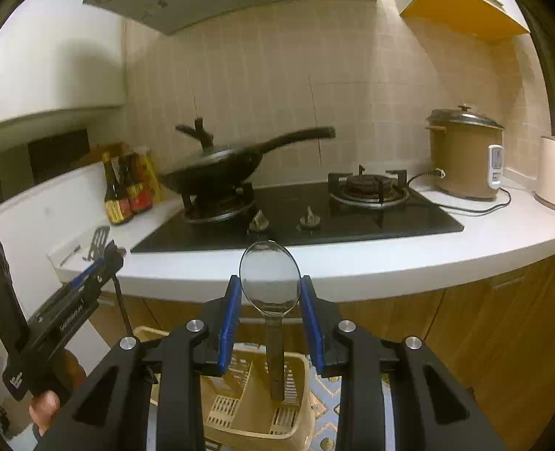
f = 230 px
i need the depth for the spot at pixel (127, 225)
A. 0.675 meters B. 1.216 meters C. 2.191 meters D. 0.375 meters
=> A. 0.675 meters
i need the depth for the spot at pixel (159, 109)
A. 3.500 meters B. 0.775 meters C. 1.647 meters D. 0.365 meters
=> B. 0.775 meters
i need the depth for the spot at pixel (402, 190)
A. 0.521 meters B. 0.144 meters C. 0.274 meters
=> A. 0.521 meters
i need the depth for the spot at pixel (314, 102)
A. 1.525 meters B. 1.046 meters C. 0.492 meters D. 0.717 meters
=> D. 0.717 meters
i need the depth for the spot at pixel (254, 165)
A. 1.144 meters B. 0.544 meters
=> B. 0.544 meters
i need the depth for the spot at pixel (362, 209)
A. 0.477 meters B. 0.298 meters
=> A. 0.477 meters
